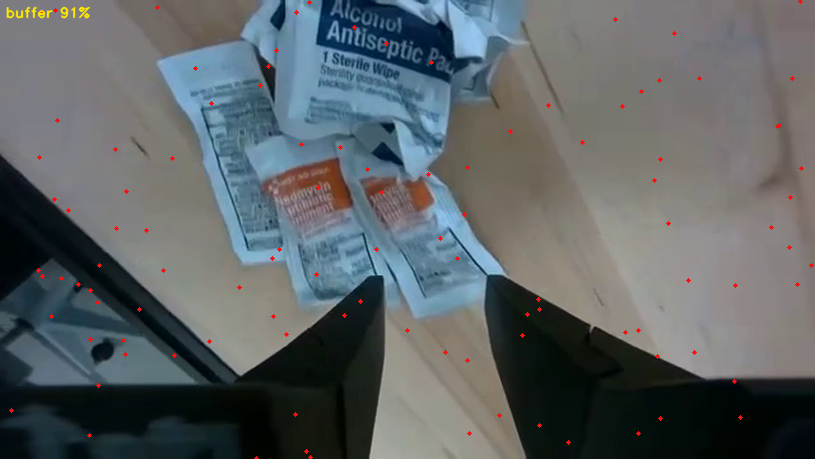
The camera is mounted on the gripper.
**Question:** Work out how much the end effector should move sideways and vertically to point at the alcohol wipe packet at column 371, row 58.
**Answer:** 1.8 centimetres left / 5.9 centimetres up.

